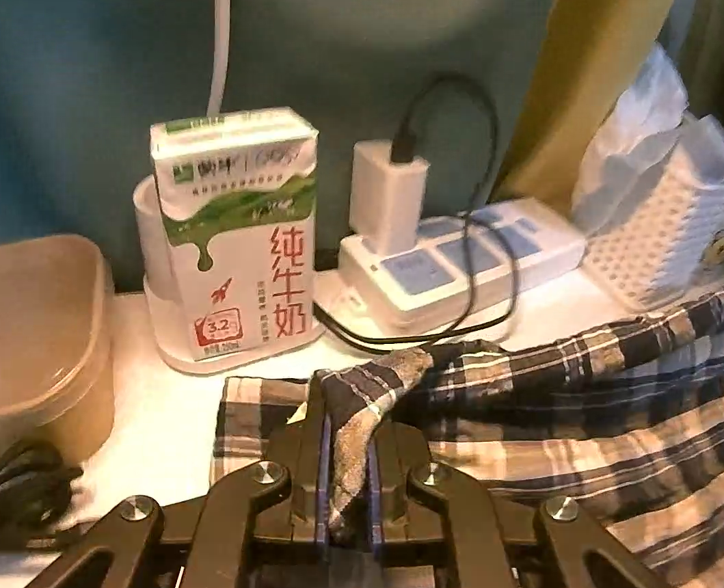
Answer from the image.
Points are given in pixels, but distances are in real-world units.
As the crow flies, the spot at pixel (490, 537) to the spot at pixel (150, 237) is 20 cm.
The spot at pixel (465, 120) lies at roughly 22 cm from the camera.
The spot at pixel (150, 237) has a depth from the camera of 19 cm.
The camera sees the spot at pixel (490, 537) at a depth of 6 cm.
The spot at pixel (580, 122) and the spot at pixel (651, 515) differ in depth, and the closer of them is the spot at pixel (651, 515).
The range from the camera to the spot at pixel (573, 66) is 22 cm.
The spot at pixel (422, 484) has a depth from the camera of 8 cm.
